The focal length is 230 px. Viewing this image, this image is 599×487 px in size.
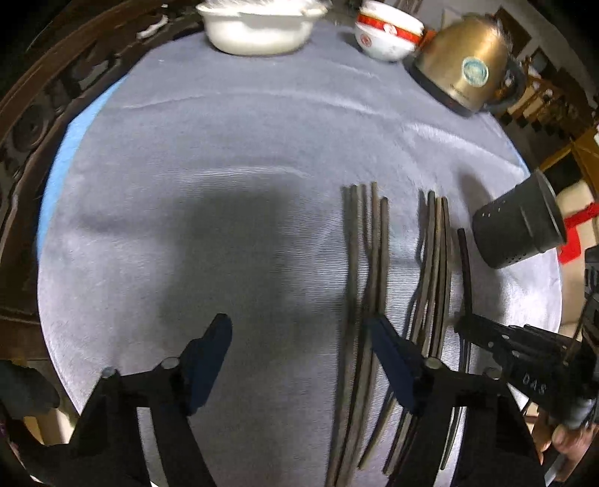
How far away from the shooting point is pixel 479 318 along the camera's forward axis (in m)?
0.143

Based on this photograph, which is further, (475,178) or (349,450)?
(475,178)

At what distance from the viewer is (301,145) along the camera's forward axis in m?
0.180

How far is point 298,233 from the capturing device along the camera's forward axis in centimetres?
15.6

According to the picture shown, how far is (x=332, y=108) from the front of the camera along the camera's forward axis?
0.667ft

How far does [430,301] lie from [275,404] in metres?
0.135

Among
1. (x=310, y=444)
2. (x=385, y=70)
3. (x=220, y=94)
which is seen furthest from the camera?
(x=385, y=70)

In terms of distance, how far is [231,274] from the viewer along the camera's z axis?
14.1 centimetres

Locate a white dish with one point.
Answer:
(258, 33)

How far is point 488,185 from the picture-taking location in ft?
0.747

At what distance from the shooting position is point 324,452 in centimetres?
11.6

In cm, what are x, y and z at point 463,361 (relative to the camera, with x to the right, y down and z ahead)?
(14.7, 9.2, 15.0)

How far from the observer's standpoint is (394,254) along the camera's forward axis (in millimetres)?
165

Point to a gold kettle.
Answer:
(464,71)

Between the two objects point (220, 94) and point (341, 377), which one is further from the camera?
point (220, 94)

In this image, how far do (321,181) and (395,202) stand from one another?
0.066 m

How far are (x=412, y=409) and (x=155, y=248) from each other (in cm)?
16.8

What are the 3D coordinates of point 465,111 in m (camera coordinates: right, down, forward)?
(0.288, -0.252, 0.256)

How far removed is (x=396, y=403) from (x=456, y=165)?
26.8cm
